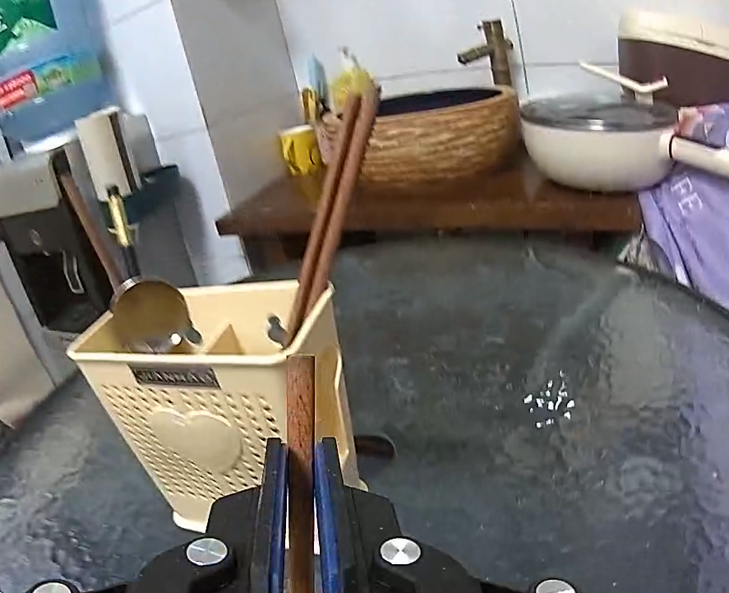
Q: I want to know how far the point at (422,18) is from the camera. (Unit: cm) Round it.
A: 108cm
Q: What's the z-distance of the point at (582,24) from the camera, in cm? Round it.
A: 95cm
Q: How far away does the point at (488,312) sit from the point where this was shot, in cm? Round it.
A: 51cm
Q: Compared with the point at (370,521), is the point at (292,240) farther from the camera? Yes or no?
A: yes
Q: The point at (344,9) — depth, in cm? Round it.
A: 113cm
